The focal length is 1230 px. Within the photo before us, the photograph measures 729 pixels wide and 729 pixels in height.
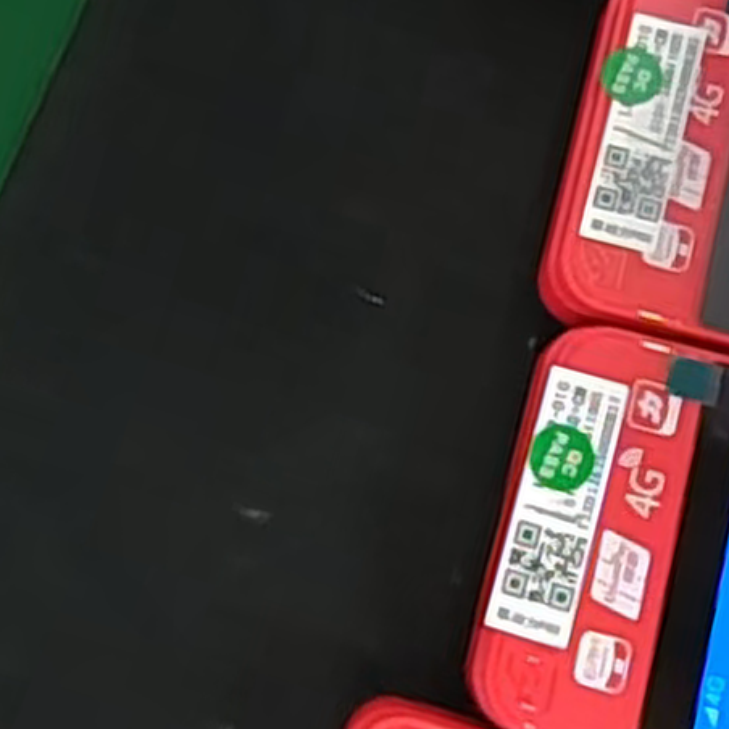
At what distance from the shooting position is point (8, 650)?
204mm

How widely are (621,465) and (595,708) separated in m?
0.034

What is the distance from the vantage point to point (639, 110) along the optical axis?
0.634 feet

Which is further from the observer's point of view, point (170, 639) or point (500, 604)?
point (170, 639)

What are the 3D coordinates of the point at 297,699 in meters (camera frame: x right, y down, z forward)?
(-0.010, 0.052, 0.202)

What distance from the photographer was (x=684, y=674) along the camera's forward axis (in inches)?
7.15

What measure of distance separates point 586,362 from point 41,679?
10.0cm

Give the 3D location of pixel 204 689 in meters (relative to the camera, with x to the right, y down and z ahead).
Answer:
(-0.025, 0.051, 0.204)

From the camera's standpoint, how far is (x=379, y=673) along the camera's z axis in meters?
0.201

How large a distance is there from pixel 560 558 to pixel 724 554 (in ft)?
0.080

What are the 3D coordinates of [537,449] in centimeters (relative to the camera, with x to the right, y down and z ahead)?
(2.6, 1.2, 18.5)

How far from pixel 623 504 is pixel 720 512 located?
1.4 cm

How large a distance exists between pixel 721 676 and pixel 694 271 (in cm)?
5.9

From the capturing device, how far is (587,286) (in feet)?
0.622

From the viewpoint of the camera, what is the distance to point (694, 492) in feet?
0.605

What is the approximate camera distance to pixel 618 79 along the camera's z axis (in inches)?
7.64

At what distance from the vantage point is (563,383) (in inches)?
7.34

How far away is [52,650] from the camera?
0.204 meters

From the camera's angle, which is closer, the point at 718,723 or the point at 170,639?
the point at 718,723
